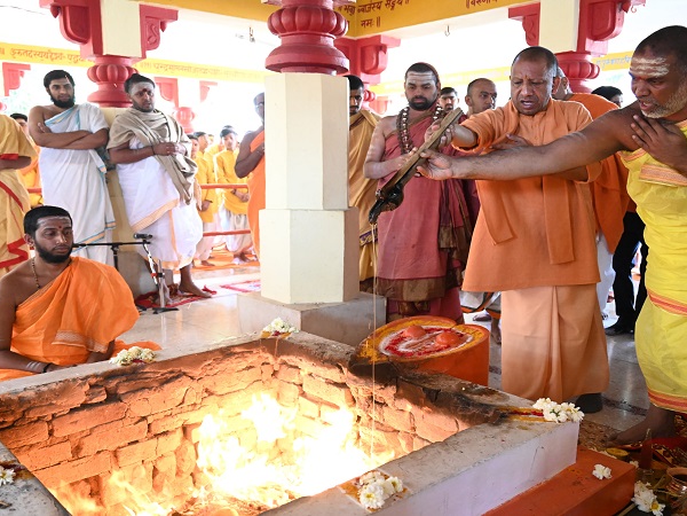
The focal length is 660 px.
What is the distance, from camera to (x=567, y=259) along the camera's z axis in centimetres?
307

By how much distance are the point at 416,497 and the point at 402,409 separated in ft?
2.77

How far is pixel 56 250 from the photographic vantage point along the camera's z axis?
128 inches

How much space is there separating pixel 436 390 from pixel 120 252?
4770 mm

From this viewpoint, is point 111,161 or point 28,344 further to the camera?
point 111,161

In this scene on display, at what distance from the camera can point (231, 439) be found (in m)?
3.11

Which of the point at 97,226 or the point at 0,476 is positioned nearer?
the point at 0,476

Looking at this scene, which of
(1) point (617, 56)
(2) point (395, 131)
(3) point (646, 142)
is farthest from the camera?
(1) point (617, 56)

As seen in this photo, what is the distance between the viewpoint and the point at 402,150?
13.8 feet

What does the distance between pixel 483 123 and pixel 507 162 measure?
34 centimetres

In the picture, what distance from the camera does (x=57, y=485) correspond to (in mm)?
2653

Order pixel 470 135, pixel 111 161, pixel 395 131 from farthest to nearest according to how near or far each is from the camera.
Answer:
1. pixel 111 161
2. pixel 395 131
3. pixel 470 135

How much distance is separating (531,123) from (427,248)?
4.62ft

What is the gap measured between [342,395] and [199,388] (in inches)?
26.2

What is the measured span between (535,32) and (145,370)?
20.1 ft

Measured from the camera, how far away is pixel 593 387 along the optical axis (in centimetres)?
332

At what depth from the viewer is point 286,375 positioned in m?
3.07

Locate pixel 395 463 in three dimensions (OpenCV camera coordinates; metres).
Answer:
(0.15, 0.58, 1.85)

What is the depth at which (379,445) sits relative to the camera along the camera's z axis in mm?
2700

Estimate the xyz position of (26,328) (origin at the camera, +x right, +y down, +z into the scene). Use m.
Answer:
(-1.53, 0.34, 3.22)

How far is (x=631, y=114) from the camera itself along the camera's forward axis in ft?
8.43

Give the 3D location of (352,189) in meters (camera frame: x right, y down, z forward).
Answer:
(0.06, -0.50, 4.79)

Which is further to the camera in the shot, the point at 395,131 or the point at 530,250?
the point at 395,131
